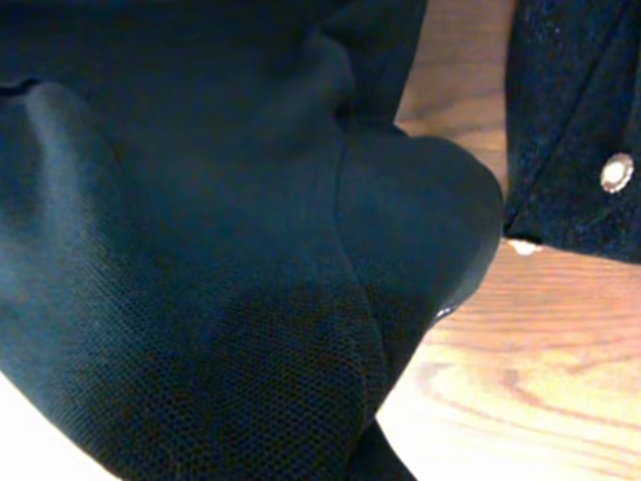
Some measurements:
> Who's farther from the camera here, the spot at [452, 420] or the spot at [516, 47]?
The spot at [452, 420].
> The spot at [500, 421] and the spot at [472, 67]: which of them is farther from the lens?
The spot at [500, 421].
> How far is the spot at [521, 291] from the spot at [399, 406]? Round it. Spell it out.
Fourteen centimetres.
> Find the depth of the spot at [399, 406]. Round it. Spell it out.
Thirty-eight centimetres.
> In this picture, how far from the camera is the spot at [521, 291]? Round it. Spell it out.
Thirty-five centimetres.
